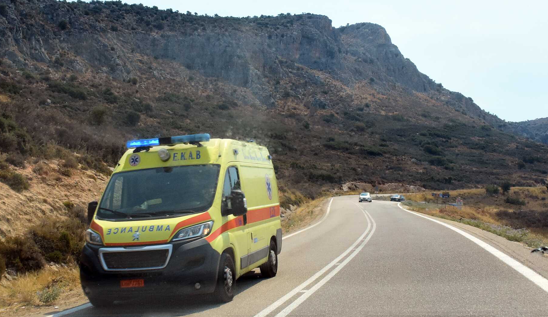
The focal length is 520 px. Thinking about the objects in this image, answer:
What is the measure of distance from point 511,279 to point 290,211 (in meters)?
27.0

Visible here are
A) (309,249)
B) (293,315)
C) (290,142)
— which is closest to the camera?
(293,315)

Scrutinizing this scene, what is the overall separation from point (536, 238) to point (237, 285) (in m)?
11.8

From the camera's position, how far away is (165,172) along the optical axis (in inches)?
325

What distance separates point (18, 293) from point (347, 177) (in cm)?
6208

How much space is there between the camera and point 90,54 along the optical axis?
72.4 metres

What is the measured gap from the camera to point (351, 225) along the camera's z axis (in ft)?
78.7

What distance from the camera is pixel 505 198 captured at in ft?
189

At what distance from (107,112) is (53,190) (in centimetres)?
2831

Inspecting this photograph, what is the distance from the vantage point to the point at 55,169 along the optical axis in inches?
726

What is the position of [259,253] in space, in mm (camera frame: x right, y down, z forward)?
(-256, 1672, 9293)

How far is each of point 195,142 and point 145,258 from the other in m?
2.17

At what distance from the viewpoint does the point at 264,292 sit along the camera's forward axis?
331 inches

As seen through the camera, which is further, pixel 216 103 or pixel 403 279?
pixel 216 103

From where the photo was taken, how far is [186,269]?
7.00 m

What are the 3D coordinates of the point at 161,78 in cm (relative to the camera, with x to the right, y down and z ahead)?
(-1686, -1202, 7918)

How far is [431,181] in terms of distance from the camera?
240 ft

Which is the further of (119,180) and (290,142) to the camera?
(290,142)

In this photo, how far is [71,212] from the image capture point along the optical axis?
53.1 ft

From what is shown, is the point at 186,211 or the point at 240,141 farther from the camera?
the point at 240,141

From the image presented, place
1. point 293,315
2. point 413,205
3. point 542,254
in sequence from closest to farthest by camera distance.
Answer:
1. point 293,315
2. point 542,254
3. point 413,205

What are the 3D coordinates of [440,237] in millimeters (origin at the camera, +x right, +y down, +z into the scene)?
(5192, 2459, 16135)

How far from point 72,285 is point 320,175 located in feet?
178
